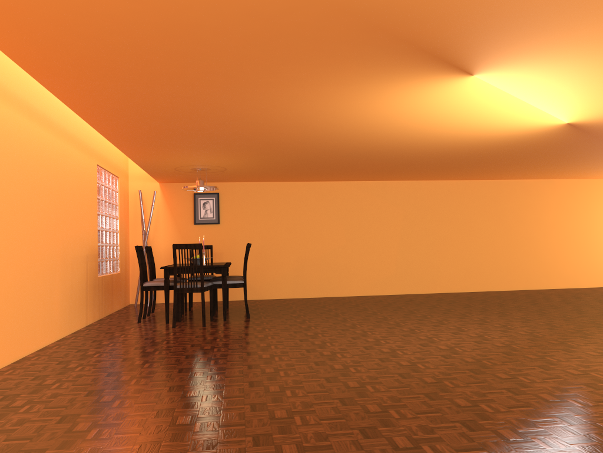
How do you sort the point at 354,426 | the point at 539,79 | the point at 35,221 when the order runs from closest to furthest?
the point at 354,426
the point at 539,79
the point at 35,221

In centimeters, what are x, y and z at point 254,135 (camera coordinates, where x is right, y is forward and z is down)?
(-41, 455, -79)

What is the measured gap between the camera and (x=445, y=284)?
26.0 ft

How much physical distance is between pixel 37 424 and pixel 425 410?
5.52 ft

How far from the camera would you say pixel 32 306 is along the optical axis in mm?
3913

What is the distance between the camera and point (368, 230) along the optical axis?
7.83m

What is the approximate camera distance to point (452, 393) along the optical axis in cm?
255

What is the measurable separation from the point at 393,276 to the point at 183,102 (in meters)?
5.13

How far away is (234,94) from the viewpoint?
333 cm

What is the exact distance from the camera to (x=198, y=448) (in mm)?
1926

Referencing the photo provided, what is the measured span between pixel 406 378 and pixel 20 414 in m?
1.92

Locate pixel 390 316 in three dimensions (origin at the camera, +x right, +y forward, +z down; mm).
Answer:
(926, 5421, 932)

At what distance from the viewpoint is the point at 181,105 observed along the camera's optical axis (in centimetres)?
354

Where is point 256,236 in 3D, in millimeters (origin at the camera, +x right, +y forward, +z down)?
(-658, 7626, 142)

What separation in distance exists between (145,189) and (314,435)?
19.8ft

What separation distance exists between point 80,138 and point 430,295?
504cm

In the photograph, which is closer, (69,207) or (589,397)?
(589,397)

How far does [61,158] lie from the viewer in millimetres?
4621

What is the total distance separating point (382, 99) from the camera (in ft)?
11.6

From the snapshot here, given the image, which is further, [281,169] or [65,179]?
[281,169]

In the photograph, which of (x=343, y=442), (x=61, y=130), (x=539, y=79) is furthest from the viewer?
(x=61, y=130)

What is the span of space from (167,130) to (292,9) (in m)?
2.33

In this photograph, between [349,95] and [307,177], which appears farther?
[307,177]
